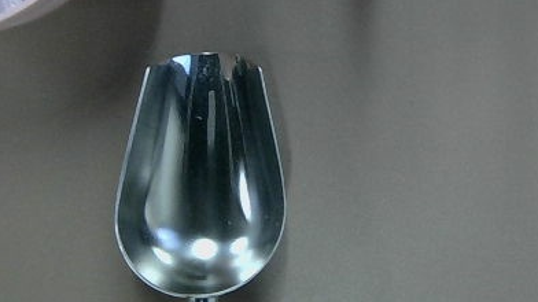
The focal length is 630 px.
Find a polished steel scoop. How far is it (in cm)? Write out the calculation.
Pixel: (202, 199)
Edge pixels: (121, 250), (275, 250)
Span in the image = 275 - 121 = 154 px
Physical span: about 8.7 cm
Distance = focal length * physical span / span in the image = 630 * 8.7 / 154 = 35.6 cm
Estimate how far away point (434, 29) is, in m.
0.415
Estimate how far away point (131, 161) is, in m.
0.374
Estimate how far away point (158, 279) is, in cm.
36.0
